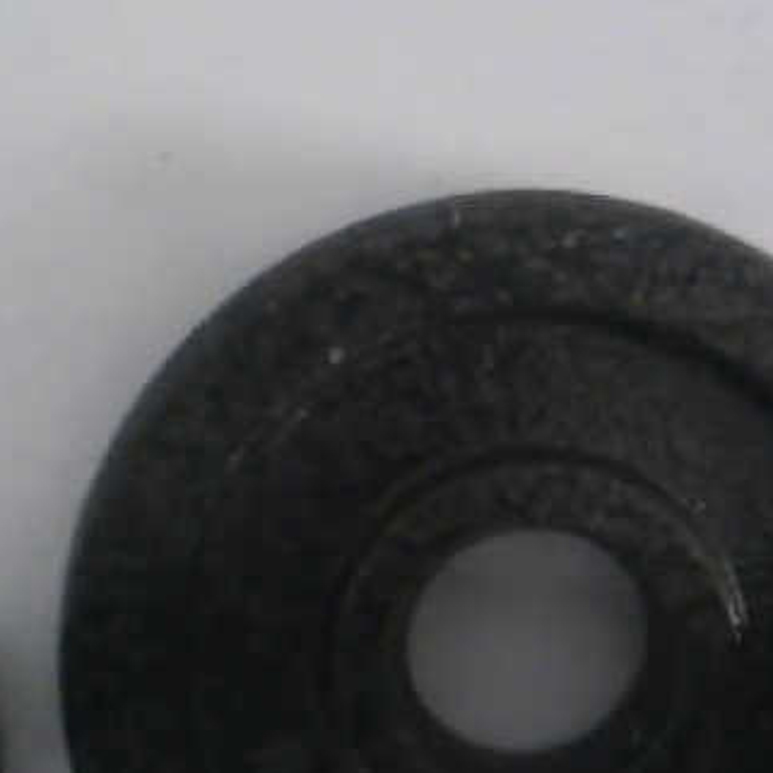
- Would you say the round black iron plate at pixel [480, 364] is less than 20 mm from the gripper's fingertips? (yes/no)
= No
